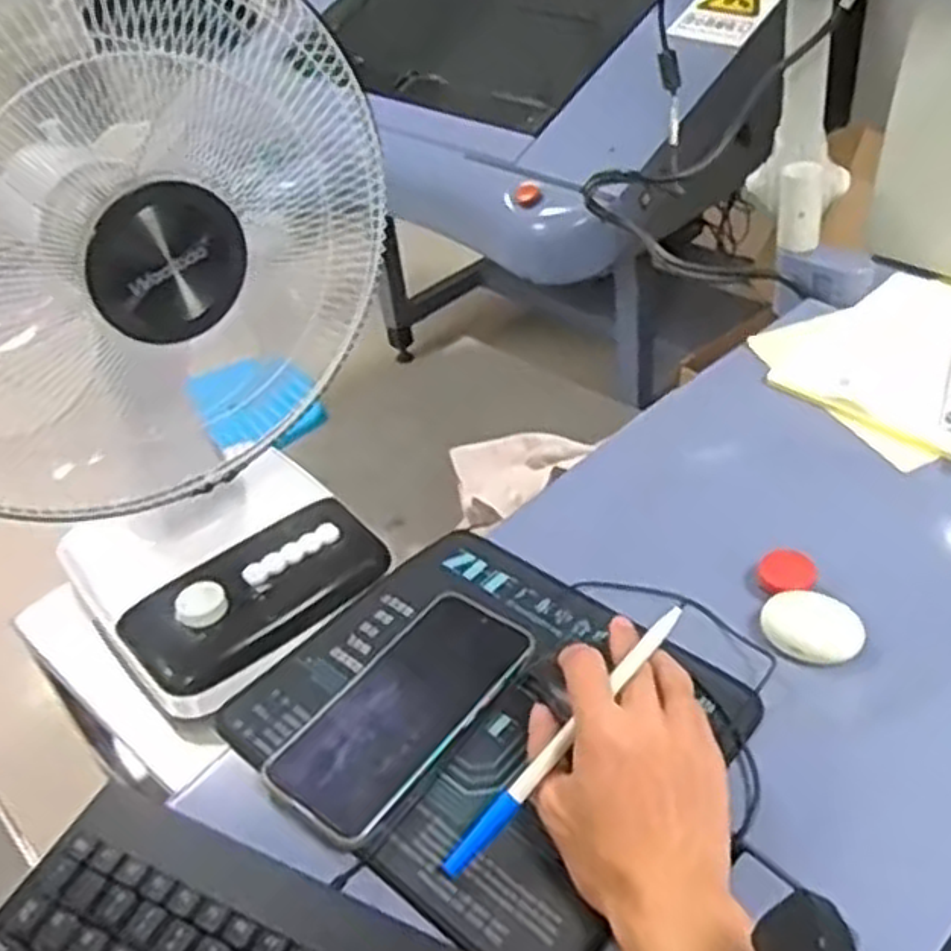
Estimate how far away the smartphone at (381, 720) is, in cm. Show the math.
Opposite edges: (487, 610), (303, 817)
Physical size parallel to the image plane ≈ 16.0 cm
Size in pixels = √((487 - 303)² + (817 - 610)²) = 277 px
Focal length ≈ 950 px
Depth = focal length · physical size / size in pixels = 950 · 16.0 / 277 = 54.9 cm
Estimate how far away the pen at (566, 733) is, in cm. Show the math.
Opposite edges: (680, 606), (444, 876)
Physical size parallel to the image plane ≈ 18.2 cm
Size in pixels = √((680 - 444)² + (876 - 606)²) = 359 px
Depth = focal length · physical size / size in pixels = 950 · 18.2 / 359 = 48.2 cm
